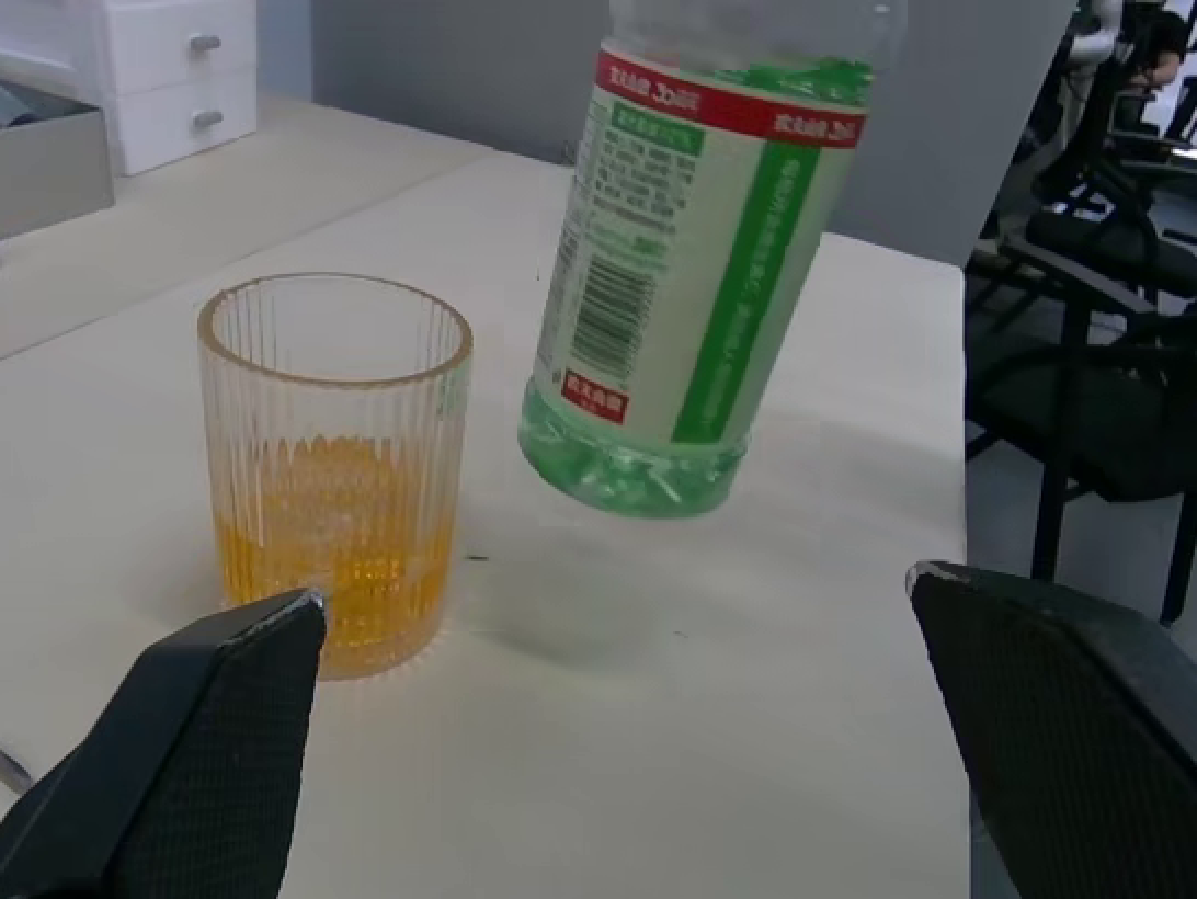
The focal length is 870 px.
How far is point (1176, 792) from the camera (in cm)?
6.1
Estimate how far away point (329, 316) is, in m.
0.247
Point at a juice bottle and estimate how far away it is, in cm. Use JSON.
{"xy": [726, 110], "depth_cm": 18.2}
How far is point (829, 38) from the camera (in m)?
0.177
